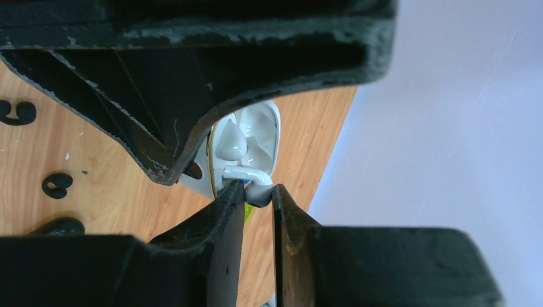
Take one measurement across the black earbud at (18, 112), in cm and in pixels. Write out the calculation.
Physical size ≈ 1.9 cm
Edge pixels: (18, 103), (18, 125)
Apparent size = 125 - 103 = 22 px
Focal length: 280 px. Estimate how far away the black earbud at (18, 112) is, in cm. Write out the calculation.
Distance from the camera = focal length * physical size / apparent size = 280 * 1.9 / 22 = 24.2 cm
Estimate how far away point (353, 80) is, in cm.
4.2
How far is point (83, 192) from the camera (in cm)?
29.4
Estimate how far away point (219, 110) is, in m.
0.062
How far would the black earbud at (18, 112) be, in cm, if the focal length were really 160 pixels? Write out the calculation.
Distance from the camera = focal length * physical size / apparent size = 160 * 1.9 / 22 = 13.8 cm
